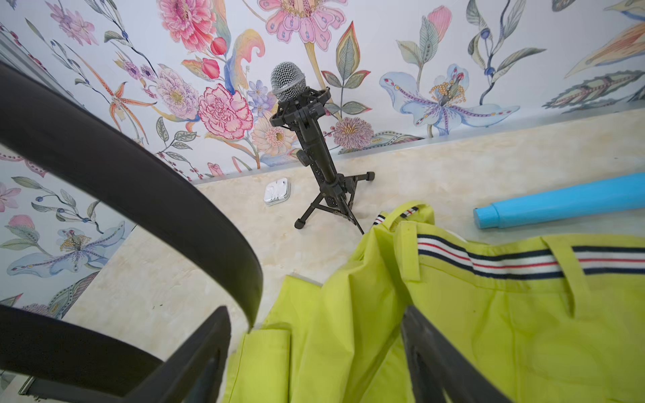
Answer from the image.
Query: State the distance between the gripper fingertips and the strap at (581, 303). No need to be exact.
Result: The strap at (581, 303) is located 208mm from the end effector's fingertips.
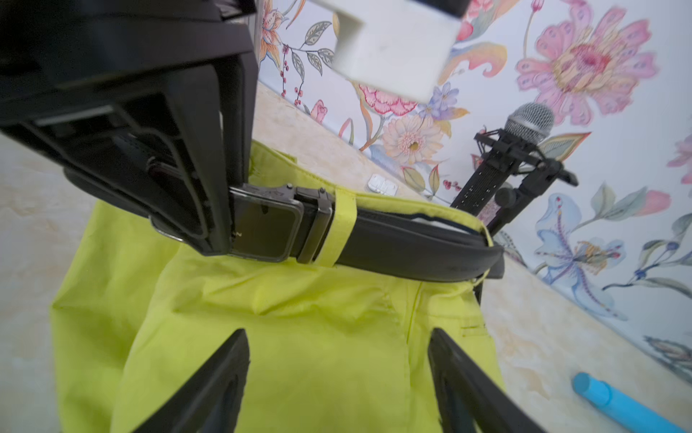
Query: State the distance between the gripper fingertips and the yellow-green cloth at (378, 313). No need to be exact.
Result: The yellow-green cloth at (378, 313) is located 114mm from the end effector's fingertips.
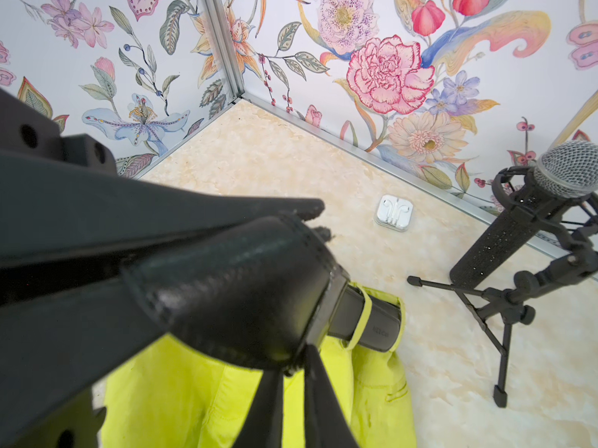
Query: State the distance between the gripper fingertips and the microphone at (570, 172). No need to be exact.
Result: The microphone at (570, 172) is located 305mm from the end effector's fingertips.
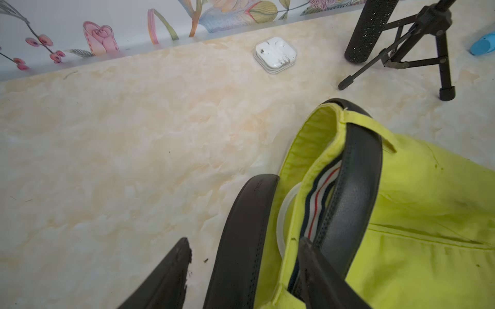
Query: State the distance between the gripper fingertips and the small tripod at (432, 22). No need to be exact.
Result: The small tripod at (432, 22) is located 334mm from the end effector's fingertips.
